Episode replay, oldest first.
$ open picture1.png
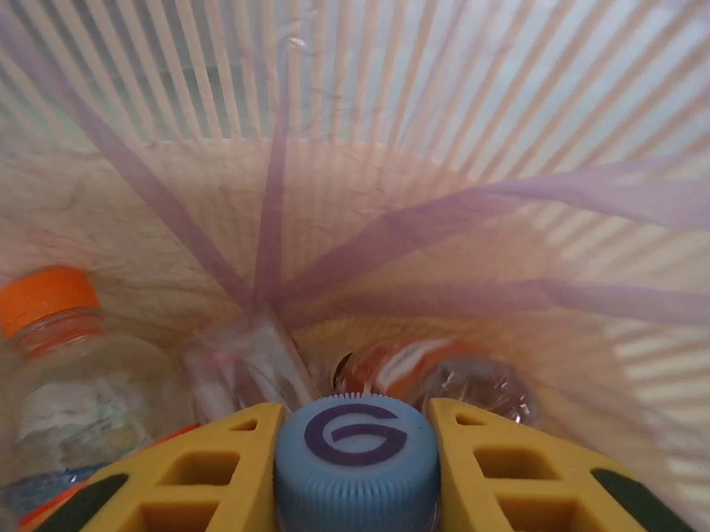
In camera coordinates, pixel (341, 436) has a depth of 2.9 inches.
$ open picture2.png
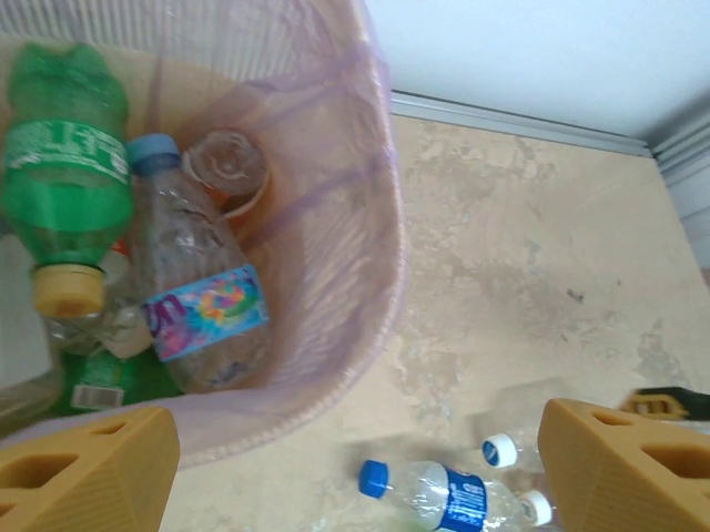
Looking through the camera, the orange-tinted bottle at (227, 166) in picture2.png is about 11.8 inches away.
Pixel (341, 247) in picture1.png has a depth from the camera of 6.9 inches.
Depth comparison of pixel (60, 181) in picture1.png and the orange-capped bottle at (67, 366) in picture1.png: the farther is the orange-capped bottle at (67, 366) in picture1.png.
